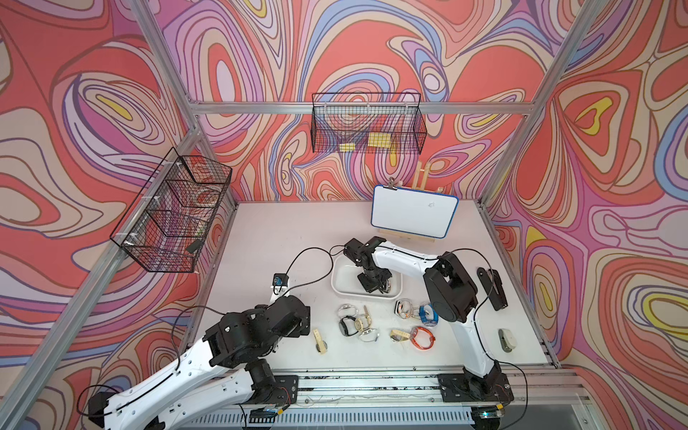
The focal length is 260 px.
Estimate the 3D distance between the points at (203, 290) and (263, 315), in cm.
62.3
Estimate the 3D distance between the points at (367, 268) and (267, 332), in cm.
34.0
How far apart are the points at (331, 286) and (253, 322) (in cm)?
39.9
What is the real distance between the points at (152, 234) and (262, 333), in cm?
46.3
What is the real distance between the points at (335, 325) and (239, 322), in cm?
44.8
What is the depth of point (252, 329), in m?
0.484
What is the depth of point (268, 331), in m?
0.495
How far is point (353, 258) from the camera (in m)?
0.815
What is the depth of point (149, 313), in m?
0.751
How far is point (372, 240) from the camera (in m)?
0.755
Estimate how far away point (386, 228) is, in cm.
108.9
